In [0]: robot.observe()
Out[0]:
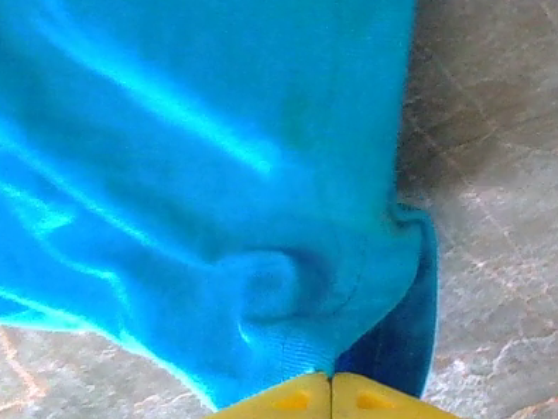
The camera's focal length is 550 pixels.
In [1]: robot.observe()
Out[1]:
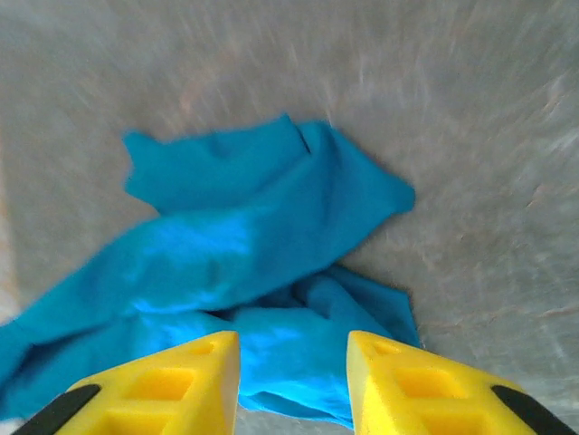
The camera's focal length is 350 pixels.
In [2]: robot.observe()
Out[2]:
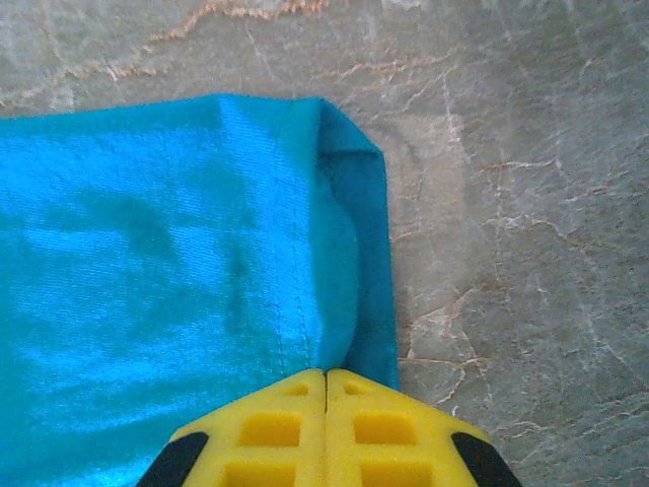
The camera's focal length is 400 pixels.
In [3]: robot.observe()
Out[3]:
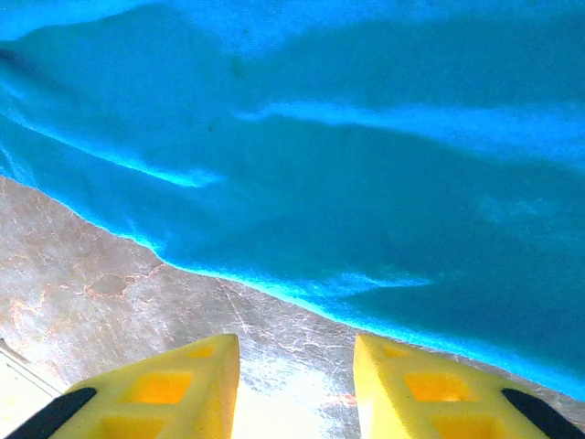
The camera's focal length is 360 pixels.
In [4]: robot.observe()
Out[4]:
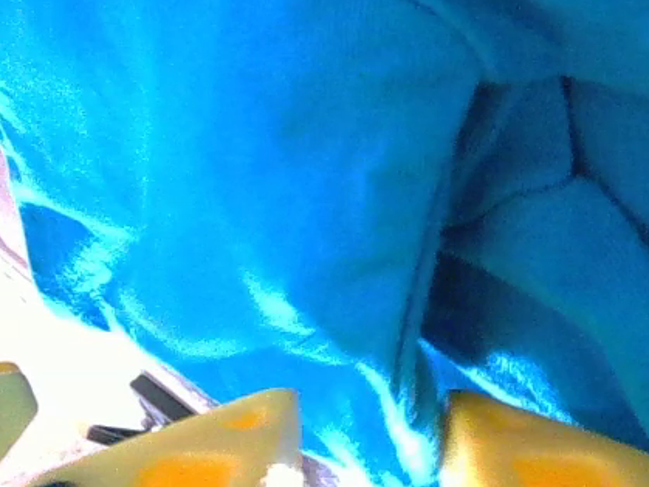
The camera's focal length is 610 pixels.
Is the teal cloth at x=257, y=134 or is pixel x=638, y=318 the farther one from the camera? The teal cloth at x=257, y=134
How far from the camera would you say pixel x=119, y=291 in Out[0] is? ~153 mm
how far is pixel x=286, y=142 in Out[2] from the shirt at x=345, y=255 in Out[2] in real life ~28 mm
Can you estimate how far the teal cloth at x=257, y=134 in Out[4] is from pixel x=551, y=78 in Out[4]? ~44 mm
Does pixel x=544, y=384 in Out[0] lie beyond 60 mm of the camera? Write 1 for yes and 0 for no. 1
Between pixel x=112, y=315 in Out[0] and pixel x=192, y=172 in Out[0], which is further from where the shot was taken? Pixel x=112, y=315 in Out[0]
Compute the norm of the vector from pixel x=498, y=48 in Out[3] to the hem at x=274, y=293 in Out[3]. ~98 mm
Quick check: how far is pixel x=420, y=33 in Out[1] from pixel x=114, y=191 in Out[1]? ~364 mm
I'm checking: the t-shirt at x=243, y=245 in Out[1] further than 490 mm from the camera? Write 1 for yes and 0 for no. 0
